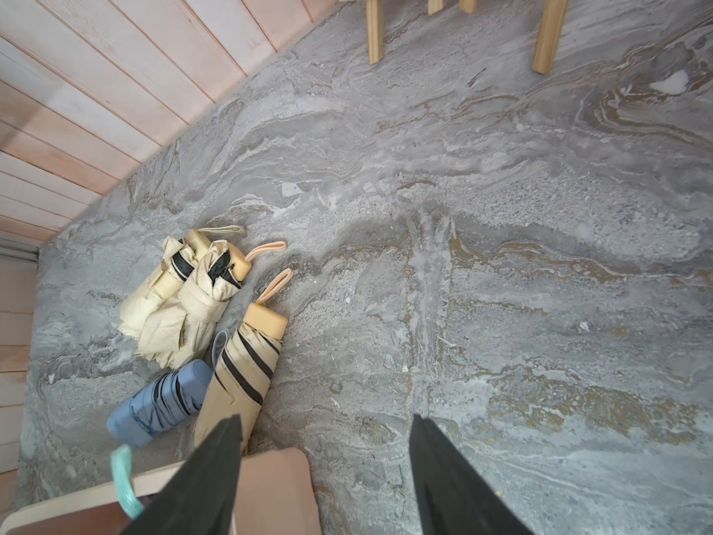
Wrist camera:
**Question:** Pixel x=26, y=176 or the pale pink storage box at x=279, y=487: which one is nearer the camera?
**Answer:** The pale pink storage box at x=279, y=487

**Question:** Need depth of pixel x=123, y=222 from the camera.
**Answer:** 21.2 in

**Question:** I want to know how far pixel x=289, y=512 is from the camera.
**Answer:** 9.9 in

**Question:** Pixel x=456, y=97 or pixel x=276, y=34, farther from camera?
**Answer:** Pixel x=276, y=34

